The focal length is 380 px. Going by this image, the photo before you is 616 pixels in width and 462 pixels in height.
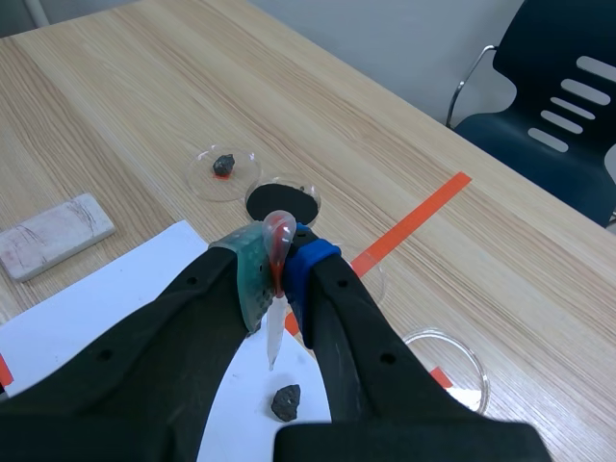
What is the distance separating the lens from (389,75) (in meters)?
1.126

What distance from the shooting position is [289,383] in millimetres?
340

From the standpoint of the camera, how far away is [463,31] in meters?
0.958

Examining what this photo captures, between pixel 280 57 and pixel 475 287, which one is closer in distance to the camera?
pixel 475 287

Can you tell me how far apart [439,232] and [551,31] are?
0.702 m

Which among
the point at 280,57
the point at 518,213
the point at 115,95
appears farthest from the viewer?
the point at 280,57

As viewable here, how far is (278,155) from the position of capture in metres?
0.502

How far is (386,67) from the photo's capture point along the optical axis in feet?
3.651

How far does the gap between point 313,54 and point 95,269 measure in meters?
0.488

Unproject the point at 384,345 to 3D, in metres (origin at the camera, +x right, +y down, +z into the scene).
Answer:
(0.013, 0.021, 0.069)

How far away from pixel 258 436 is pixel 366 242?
22.7 cm

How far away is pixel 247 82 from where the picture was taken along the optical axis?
588 millimetres

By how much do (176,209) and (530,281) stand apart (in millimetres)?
415

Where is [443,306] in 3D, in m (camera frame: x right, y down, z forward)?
(0.137, 0.082, 0.398)

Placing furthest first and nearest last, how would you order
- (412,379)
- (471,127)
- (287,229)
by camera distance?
(471,127) > (287,229) > (412,379)

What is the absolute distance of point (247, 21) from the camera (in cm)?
69.4

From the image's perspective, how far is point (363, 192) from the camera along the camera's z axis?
0.477 meters

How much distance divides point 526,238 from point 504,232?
2.8cm

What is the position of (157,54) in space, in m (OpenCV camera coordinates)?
(-0.256, -0.286, 0.610)

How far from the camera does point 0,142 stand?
0.472m

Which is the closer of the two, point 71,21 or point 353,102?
point 353,102

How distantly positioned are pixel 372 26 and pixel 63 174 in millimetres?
905

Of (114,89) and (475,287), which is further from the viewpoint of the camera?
(114,89)
